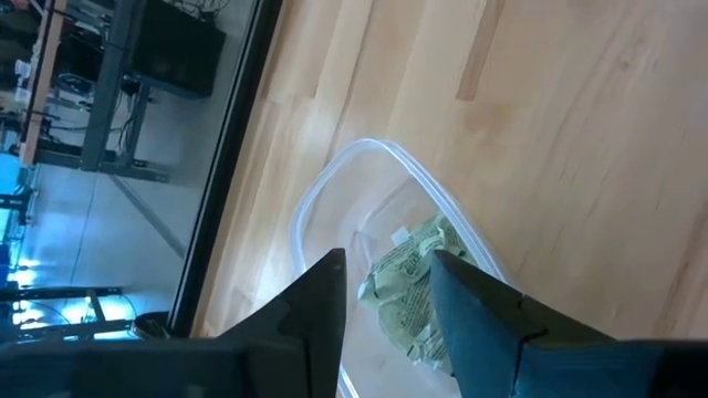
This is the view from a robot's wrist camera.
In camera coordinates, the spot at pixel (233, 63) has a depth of two thousand two hundred millimetres.
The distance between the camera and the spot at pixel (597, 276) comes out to one hundred forty-nine millimetres.
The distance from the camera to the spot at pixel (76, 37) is two thousand two hundred forty-nine millimetres.
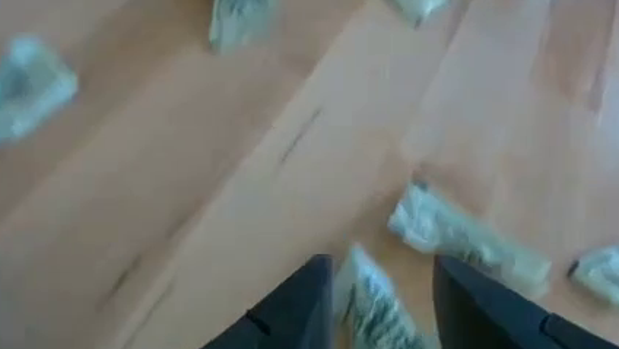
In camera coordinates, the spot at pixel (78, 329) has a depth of one hundred thirty millimetres.
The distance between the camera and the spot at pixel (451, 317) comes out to ninety-four millimetres.
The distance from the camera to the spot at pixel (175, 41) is one hundred ninety millimetres.
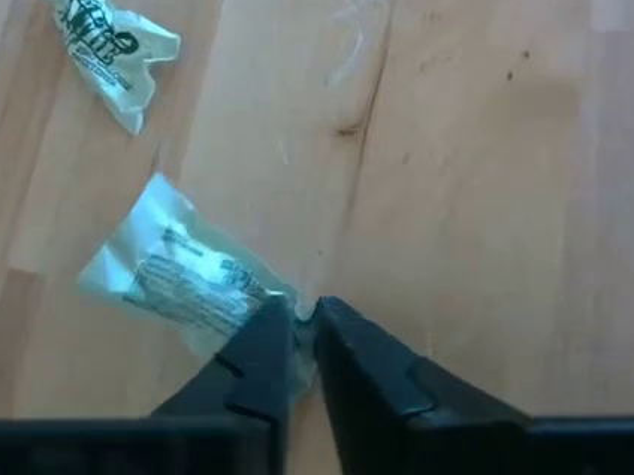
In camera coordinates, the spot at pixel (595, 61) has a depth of one hundred fifteen millimetres.
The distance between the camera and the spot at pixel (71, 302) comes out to one hundred twenty millimetres.
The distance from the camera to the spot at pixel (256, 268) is one hundred fifteen millimetres.
